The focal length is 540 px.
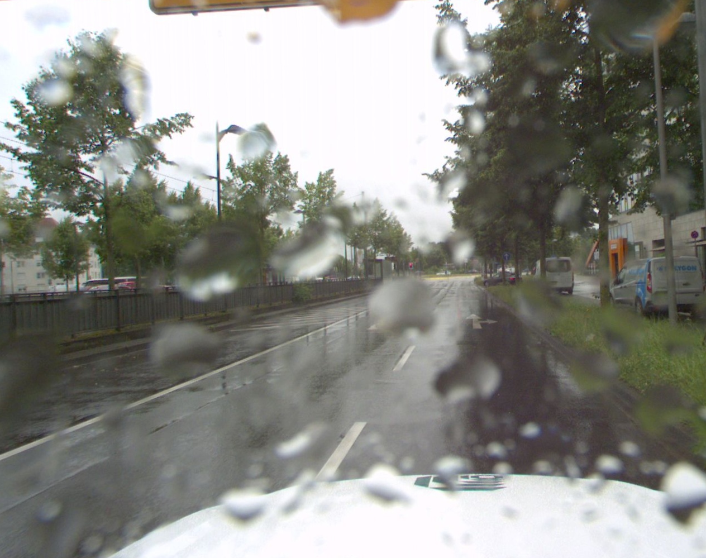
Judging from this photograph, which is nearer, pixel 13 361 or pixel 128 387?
pixel 13 361

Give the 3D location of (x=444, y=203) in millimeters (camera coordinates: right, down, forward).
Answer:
(4070, -3219, 22889)

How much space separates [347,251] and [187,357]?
23.2 m

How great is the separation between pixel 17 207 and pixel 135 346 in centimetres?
1682

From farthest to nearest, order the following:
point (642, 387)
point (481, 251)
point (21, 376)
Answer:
point (481, 251) → point (21, 376) → point (642, 387)

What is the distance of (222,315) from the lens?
18534mm

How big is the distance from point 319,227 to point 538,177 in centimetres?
1596

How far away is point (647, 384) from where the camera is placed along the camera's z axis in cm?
558

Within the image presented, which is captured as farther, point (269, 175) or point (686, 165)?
point (269, 175)

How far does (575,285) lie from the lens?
1251 inches

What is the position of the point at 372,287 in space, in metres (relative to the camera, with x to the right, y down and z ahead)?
(2.11, 0.70, 47.99)

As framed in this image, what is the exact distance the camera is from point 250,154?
2452cm

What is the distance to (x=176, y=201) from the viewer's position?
219ft

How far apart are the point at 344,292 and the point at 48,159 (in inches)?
969

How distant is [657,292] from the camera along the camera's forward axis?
1386 centimetres

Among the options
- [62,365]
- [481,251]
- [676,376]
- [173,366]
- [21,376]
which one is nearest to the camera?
[676,376]

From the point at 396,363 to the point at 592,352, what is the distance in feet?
10.7

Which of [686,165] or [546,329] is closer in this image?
[686,165]

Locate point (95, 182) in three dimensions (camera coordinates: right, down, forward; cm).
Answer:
(-562, -216, 1350)

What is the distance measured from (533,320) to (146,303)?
400 inches

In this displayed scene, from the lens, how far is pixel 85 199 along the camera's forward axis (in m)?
13.8

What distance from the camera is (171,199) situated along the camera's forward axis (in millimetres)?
57564

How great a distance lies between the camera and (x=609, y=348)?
7480mm
